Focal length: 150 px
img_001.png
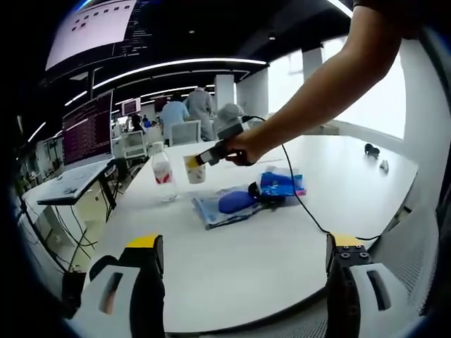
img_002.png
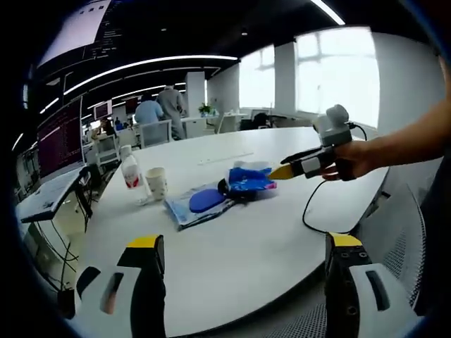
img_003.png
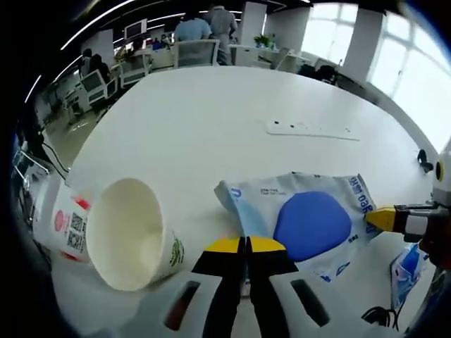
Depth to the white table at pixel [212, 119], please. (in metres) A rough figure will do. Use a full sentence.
The z-distance from the camera to the white table at pixel [212, 119] is 0.3 m.
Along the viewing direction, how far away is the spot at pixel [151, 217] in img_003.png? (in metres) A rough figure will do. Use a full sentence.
The spot at pixel [151, 217] in img_003.png sits 0.1 m from the camera.
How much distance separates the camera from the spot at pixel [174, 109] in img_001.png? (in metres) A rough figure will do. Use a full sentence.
Along the camera's viewing axis, the spot at pixel [174, 109] in img_001.png is 2.2 m out.
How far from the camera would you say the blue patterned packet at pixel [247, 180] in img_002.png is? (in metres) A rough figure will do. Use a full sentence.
The blue patterned packet at pixel [247, 180] in img_002.png sits 0.4 m from the camera.
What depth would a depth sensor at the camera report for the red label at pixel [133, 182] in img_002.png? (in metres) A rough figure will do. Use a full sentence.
The distance from the camera to the red label at pixel [133, 182] in img_002.png comes out to 0.3 m.
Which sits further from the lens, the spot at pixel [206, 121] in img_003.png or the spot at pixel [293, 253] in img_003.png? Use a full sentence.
For the spot at pixel [293, 253] in img_003.png versus the spot at pixel [206, 121] in img_003.png, the deeper object is the spot at pixel [206, 121] in img_003.png.
